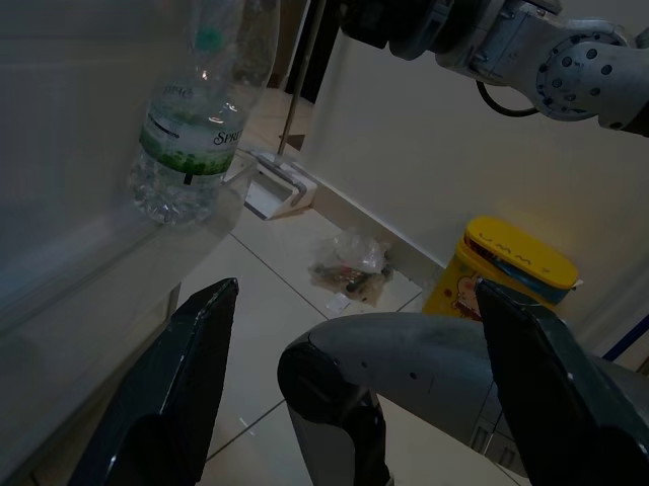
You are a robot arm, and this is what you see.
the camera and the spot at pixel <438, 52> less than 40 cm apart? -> yes
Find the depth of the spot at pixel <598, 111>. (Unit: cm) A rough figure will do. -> The camera is 26 cm from the spot at pixel <598, 111>.
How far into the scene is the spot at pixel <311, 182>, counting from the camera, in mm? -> The depth is 1260 mm.
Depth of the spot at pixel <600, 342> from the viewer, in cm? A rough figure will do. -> It's roughly 97 cm from the lens.
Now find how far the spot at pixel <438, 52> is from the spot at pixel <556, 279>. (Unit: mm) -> Around 730 mm.
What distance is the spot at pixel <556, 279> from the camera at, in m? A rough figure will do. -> Roughly 0.84 m.
